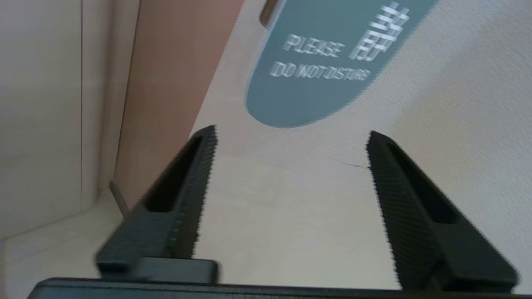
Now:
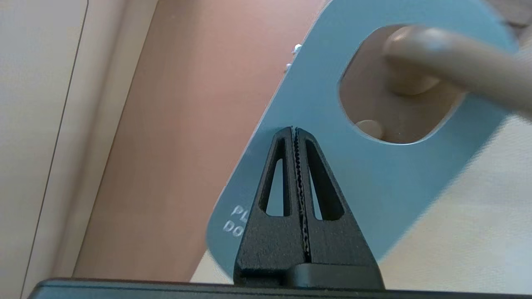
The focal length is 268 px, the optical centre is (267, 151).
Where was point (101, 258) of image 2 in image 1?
[139, 109]
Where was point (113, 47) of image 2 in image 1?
out of view
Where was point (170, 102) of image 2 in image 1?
out of view
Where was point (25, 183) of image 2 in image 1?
[58, 17]
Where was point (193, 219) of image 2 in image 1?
[211, 61]
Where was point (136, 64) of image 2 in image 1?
out of view
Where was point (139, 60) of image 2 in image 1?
out of view
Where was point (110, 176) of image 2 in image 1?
[139, 26]
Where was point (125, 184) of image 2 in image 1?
[152, 33]
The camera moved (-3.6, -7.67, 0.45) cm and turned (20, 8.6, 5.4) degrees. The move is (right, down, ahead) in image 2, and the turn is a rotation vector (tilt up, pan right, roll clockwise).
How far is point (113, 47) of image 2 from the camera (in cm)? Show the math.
Same point in image 1: out of view, so can't triangulate
Depth by eye ~ 35.9 cm
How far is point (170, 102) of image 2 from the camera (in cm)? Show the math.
Same point in image 1: out of view, so can't triangulate
Depth by eye ~ 37.5 cm
